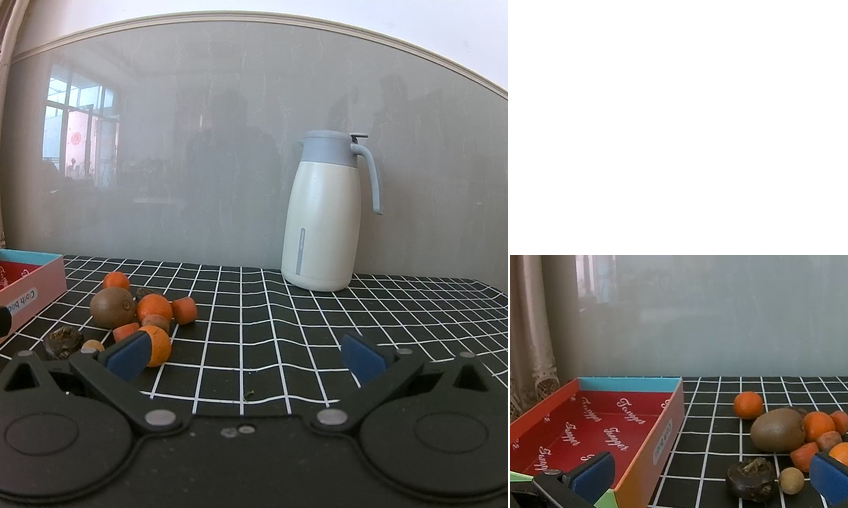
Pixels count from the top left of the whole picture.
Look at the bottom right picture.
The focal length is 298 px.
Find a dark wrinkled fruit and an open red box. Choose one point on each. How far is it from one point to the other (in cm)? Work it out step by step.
Dark wrinkled fruit: pixel (751, 478), depth ≈ 25.0 cm
Open red box: pixel (586, 430), depth ≈ 37.6 cm
Gap across the image ≈ 20.7 cm
Depth gap = 37.6 - 25.0 = 12.6 cm
Total distance = √(gap across the image² + depth gap²) = √(20.7² + 12.6²) = 24.2 cm
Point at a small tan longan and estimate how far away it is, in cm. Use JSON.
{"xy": [791, 480], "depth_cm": 25.2}
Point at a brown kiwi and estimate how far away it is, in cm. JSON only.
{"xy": [778, 435], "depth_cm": 30.2}
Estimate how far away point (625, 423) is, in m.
0.394
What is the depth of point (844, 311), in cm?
54.1
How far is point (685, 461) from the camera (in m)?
0.317
